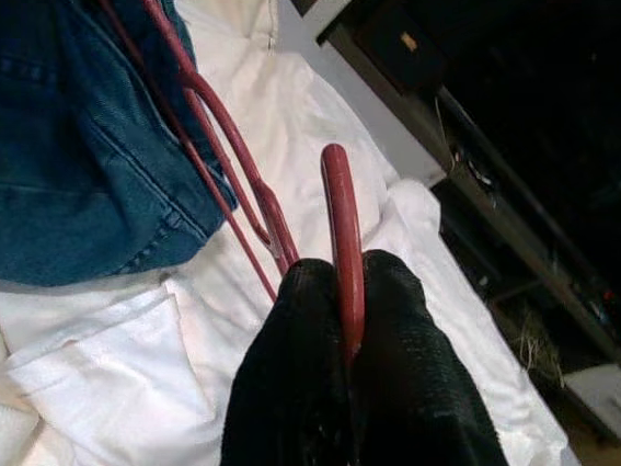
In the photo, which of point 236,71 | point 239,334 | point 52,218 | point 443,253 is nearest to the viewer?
point 52,218

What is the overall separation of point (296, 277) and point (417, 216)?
0.637 metres

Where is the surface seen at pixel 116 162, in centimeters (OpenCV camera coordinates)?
(-9.3, -3.4, 20.8)

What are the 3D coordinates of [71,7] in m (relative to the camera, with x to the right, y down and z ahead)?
(-0.105, -0.099, 0.189)

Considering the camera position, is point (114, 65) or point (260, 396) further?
point (114, 65)

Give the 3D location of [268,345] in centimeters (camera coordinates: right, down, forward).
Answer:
(-0.6, 1.7, 6.7)

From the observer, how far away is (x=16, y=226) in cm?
19.0

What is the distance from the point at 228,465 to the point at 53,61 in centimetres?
23.5

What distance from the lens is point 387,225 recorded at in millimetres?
517

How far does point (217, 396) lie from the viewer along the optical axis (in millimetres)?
273

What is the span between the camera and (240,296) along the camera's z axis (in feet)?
1.111

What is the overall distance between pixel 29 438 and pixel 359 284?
0.644ft

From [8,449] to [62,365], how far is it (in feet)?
0.132

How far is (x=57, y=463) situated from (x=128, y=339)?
0.207 feet

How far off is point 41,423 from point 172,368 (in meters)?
0.069

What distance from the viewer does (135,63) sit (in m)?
0.203

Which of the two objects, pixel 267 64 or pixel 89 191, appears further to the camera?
pixel 267 64

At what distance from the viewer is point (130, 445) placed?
220 mm

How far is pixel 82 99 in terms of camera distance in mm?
201

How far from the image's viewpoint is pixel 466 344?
0.600m

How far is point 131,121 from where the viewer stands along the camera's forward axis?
209 millimetres

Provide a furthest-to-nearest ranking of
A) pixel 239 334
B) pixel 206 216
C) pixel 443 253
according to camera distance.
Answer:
pixel 443 253
pixel 239 334
pixel 206 216
